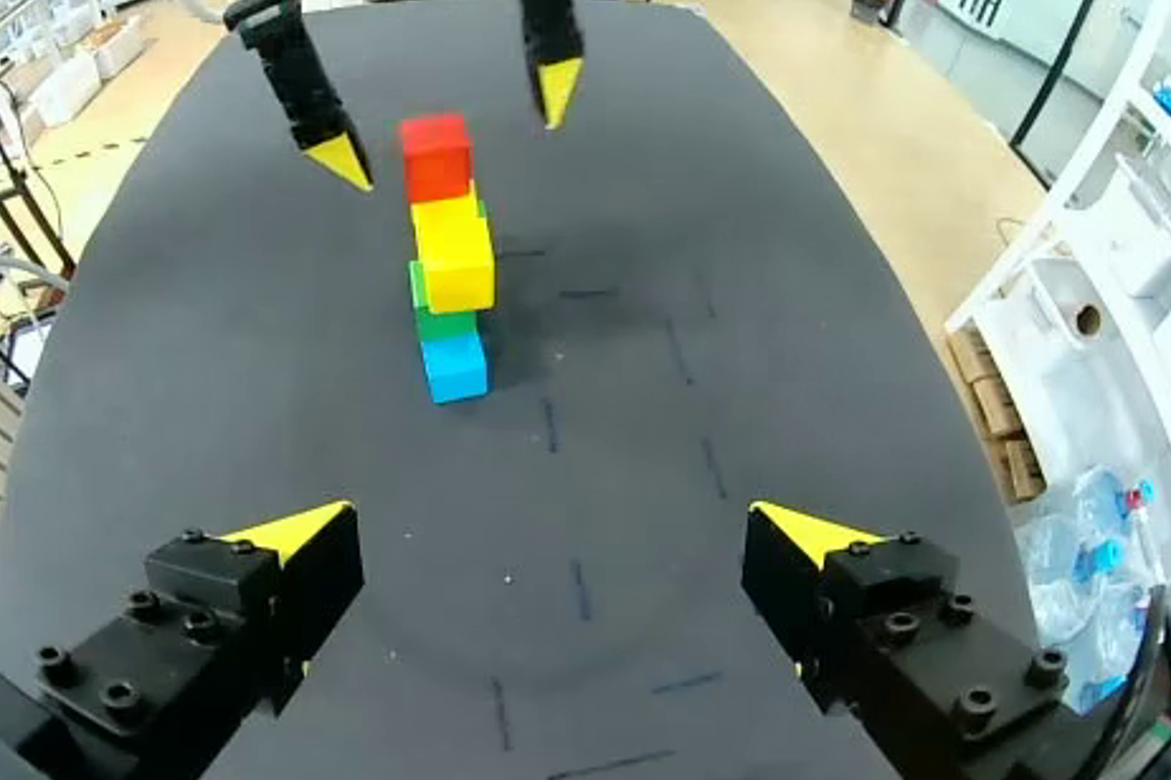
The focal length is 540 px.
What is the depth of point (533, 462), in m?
0.27
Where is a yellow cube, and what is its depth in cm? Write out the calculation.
Position in the image: (457, 246)
Endpoints: (451, 216), (463, 309)
Size in pixels = √((463 − 451)² + (309 − 216)²) = 94 px
Actual size ≈ 4.3 cm
Distance from the camera = focal length × actual size ÷ size in pixels = 540 × 4.3 ÷ 94 = 24.7 cm
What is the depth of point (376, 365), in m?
0.29
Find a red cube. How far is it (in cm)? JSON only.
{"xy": [434, 140], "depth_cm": 22.9}
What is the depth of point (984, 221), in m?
1.69
